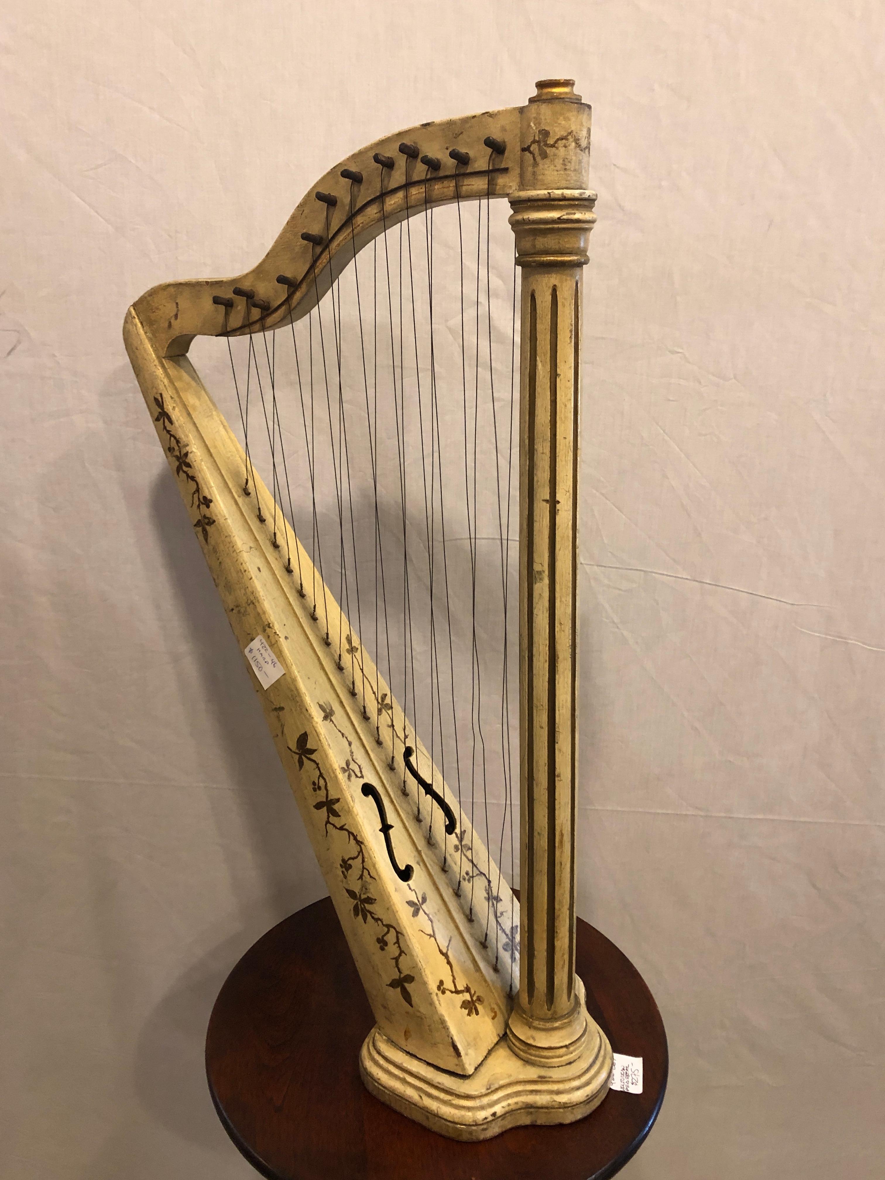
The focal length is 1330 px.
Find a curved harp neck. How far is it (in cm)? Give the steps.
Pixel: (342, 227)
Endpoints: (155, 340), (519, 113)
Apparent size = sqrt((519 - 155)**2 + (340 - 113)**2) = 429 px
Actual size ~ 29.5 cm
Distance from the camera = focal length * actual size / apparent size = 1330 * 29.5 / 429 = 91.5 cm
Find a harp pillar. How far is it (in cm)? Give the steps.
Pixel: (550, 575)
Endpoints: (550, 1063), (557, 79)
Apparent size = sqrt((557 - 550)**2 + (1063 - 79)**2) = 984 px
Actual size ~ 63.4 cm
Distance from the camera = focal length * actual size / apparent size = 1330 * 63.4 / 984 = 85.7 cm
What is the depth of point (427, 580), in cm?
130.0
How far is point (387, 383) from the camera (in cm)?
124.5
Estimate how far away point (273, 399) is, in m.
1.234
